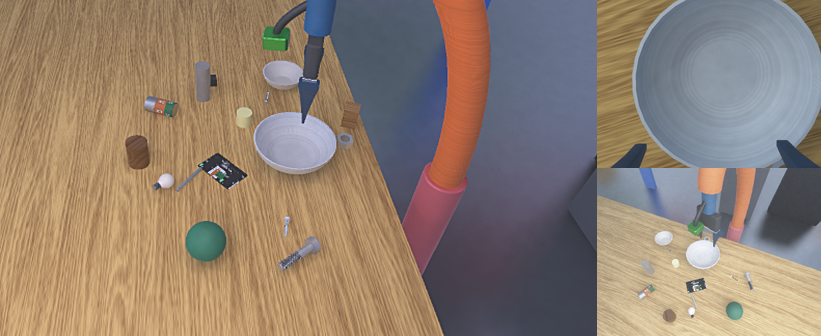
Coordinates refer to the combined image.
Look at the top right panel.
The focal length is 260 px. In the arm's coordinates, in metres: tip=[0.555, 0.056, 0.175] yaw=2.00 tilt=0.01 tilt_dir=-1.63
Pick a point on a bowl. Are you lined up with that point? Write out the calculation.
Bowl: at (728, 78)
Spot straight below the gripper: (711, 83)
Error right in the picture ~ 0.017 m
Error up in the picture ~ 0.004 m
Picture right, in the arm's axes = (cos(yaw), sin(yaw)) = (cos(2.00), sin(2.00)) = (-0.416, 0.909)
Picture up, in the arm's axes = (-sin(yaw), cos(yaw)) = (-0.909, -0.416)
Move = error right * picture right + error up * picture up = 0.017 * (-0.416, 0.909) + 0.004 * (-0.909, -0.416) = (-0.011, 0.014) m
Target = tip + move = (0.555, 0.056) + (-0.011, 0.014) = (0.544, 0.070) m
Distance to move = sqrt((-0.011)**2 + 0.014**2) = 0.018 m
Lined up (within 0.02 m)? 0.018 < 0.02, so yes
